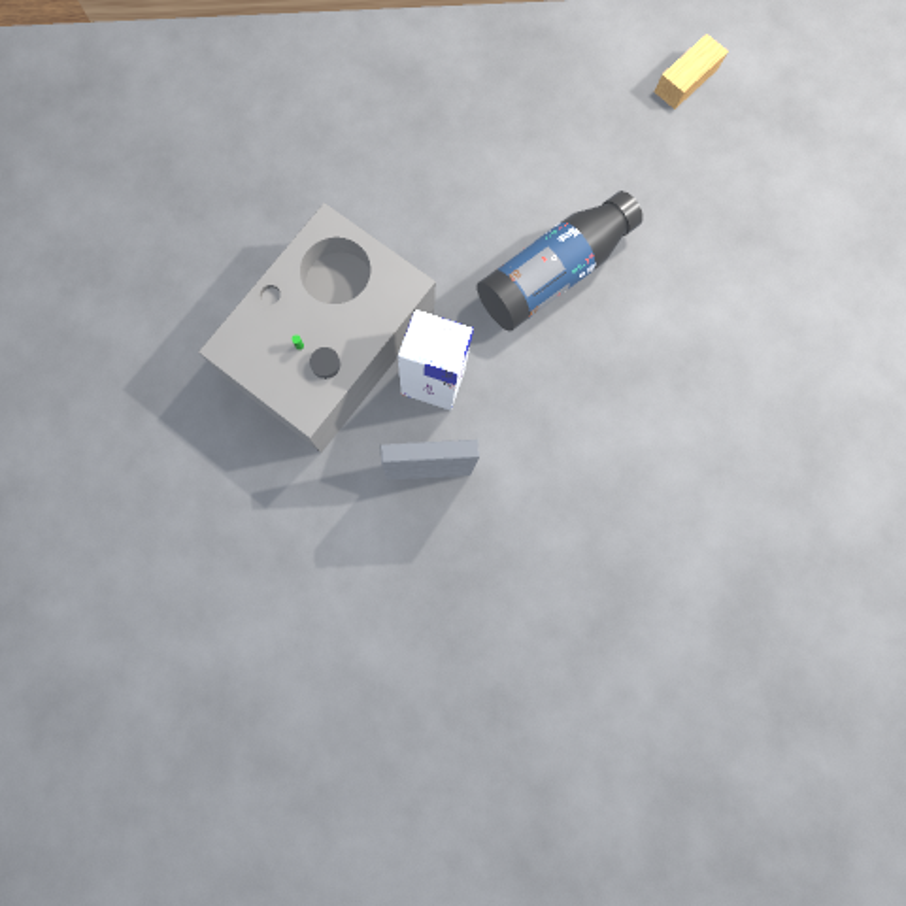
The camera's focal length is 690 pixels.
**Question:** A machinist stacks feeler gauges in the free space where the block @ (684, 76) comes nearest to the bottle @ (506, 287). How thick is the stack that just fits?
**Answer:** 10cm

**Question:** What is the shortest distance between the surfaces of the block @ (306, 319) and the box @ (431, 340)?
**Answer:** 1cm

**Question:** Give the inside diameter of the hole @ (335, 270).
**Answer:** 5cm

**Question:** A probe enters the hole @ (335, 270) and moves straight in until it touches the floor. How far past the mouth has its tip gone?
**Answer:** 2cm

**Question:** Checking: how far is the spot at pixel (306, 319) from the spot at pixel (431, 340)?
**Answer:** 10cm

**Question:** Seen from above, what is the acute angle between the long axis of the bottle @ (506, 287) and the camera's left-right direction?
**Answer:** 38 degrees

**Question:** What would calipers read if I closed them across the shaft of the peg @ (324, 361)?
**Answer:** 2cm

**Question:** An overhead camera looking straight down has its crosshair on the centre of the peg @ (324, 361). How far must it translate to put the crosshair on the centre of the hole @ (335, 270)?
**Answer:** 7cm

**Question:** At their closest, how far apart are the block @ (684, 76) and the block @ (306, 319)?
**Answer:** 26cm

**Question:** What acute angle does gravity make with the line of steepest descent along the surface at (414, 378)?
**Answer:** 0 degrees

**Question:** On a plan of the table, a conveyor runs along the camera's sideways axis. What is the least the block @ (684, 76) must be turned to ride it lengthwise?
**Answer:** 44 degrees

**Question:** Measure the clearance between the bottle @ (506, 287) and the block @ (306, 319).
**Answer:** 3cm

